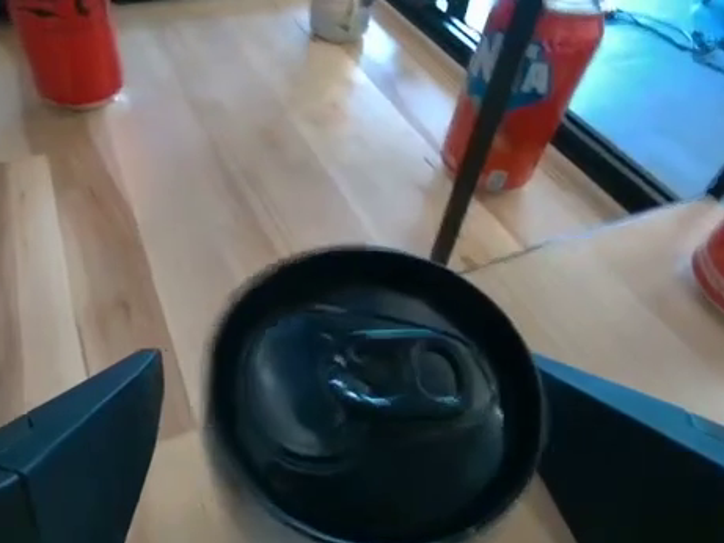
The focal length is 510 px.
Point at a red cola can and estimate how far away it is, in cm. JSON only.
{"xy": [65, 25], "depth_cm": 33.1}
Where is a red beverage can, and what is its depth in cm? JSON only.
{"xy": [536, 107], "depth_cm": 29.9}
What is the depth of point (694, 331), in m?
0.238
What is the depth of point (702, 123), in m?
2.138
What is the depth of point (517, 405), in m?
0.085
